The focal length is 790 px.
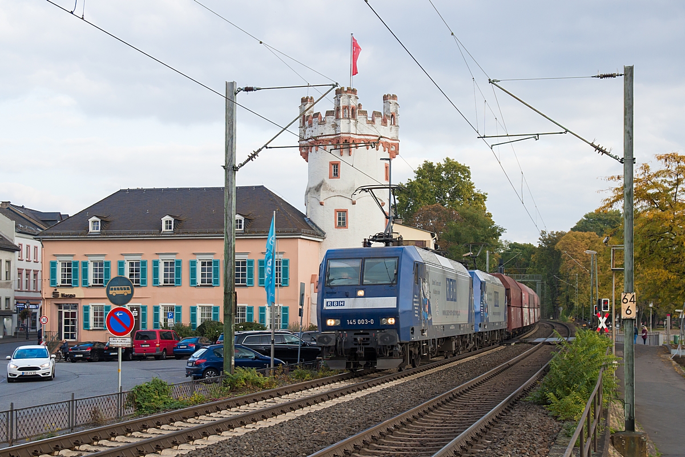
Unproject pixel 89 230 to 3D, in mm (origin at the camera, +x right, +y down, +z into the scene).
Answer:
(-17482, 138, 54688)

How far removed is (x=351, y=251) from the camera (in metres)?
21.8

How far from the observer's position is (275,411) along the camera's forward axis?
568 inches

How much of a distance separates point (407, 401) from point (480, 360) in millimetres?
13626

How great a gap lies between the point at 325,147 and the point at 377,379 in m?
37.8

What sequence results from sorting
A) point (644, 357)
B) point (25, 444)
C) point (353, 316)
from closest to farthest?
point (25, 444) → point (353, 316) → point (644, 357)

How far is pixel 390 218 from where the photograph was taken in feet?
103

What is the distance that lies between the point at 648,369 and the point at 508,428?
1889 cm

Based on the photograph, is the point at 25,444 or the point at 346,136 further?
the point at 346,136

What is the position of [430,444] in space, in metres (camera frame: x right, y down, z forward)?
(1.28, 3.13, 11.47)

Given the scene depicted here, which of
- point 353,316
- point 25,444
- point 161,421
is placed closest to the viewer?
point 25,444

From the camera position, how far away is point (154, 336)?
42250 millimetres

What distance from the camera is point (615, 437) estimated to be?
13.4 meters

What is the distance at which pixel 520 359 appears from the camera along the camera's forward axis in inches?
1182

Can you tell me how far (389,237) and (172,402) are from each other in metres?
12.2

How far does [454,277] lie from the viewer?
2848cm

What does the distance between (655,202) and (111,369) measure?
24281 millimetres

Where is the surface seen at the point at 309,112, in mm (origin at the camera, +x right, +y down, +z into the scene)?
(-2452, -8636, 59031)

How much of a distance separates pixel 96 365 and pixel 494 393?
2467 cm

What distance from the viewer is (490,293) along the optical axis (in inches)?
1491

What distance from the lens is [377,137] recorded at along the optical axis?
57281 mm

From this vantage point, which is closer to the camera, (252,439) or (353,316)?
(252,439)

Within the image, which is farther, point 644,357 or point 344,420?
point 644,357
